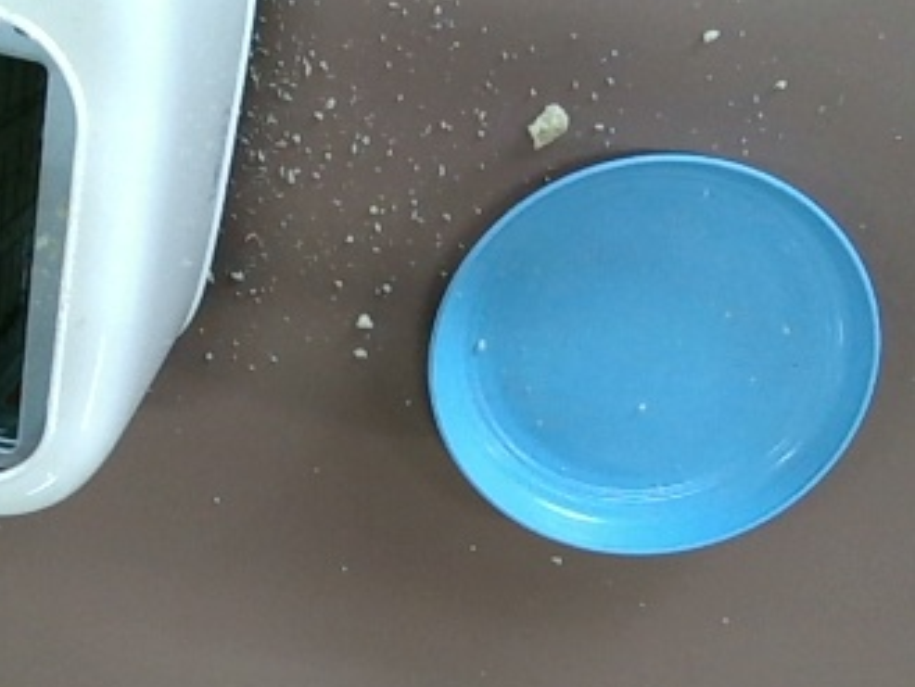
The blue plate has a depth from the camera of 493 mm.
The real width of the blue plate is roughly 197 mm.
